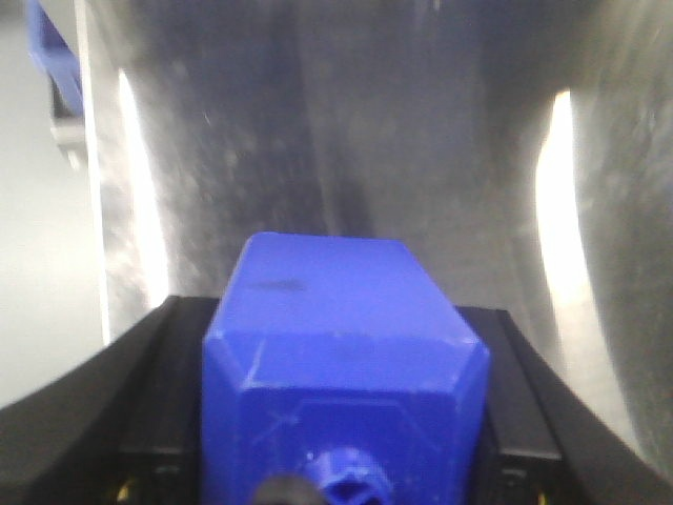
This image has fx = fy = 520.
<question>pixel (183, 254) vs pixel (20, 280), which is further away</question>
<answer>Pixel (20, 280)</answer>
<question>Which is closer: pixel (447, 479), pixel (602, 304)?</question>
<answer>Pixel (447, 479)</answer>
<question>How much distance separates the camera from pixel (78, 285) in cm? A rough figure will do. Spell it out.</question>
<answer>One hundred one centimetres</answer>
<question>Which has more distance from the camera: pixel (332, 458) or pixel (477, 199)?</question>
<answer>Pixel (477, 199)</answer>
<question>What's the length of the vector from pixel (78, 285) to pixel (332, 458) in cm? A rough figure will do. Spell it out.</question>
<answer>One hundred six centimetres</answer>
<question>What distance is there between pixel (477, 199) and pixel (20, 280) in cm? A rough figure will do. Spell it out.</question>
<answer>Ninety-six centimetres</answer>
